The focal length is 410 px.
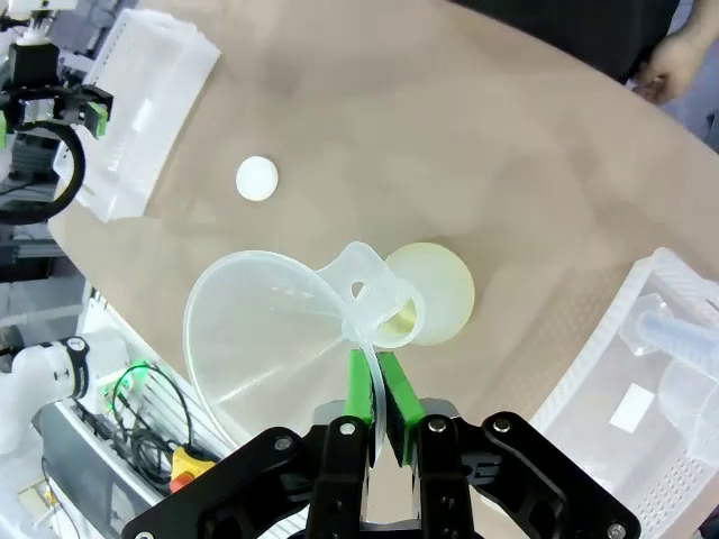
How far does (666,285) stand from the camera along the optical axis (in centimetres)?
34.6

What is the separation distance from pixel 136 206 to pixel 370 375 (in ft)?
1.727

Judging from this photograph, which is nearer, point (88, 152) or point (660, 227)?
point (660, 227)

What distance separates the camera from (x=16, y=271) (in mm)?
1677

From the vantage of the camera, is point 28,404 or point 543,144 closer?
point 543,144

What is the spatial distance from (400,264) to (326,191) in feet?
0.389

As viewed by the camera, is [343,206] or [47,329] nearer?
[343,206]

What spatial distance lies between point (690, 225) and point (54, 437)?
137.5 centimetres

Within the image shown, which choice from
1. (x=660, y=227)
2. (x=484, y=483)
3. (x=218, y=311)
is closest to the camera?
(x=484, y=483)

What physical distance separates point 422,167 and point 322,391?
0.993 ft

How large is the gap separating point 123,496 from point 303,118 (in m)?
0.897

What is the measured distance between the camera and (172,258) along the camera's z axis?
0.528 m

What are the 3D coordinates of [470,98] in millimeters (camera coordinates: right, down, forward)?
(116, -189, 397)

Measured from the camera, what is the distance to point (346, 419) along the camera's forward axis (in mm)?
106

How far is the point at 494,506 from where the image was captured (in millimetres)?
409

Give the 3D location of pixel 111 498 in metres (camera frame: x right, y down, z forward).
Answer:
(-0.607, 0.543, 0.746)

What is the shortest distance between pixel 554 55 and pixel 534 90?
53mm

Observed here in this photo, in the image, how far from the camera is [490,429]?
0.101 m

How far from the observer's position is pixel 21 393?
48.2 centimetres

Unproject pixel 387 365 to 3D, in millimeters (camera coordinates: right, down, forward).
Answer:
(9, 32, 140)

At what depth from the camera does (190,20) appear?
50.5 centimetres

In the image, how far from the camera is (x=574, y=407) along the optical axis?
380mm

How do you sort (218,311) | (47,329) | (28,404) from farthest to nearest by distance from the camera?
(47,329), (28,404), (218,311)
